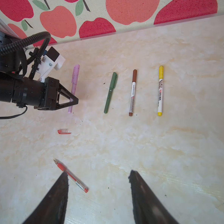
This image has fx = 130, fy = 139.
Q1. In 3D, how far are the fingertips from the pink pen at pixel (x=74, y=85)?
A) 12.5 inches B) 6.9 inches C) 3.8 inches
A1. A

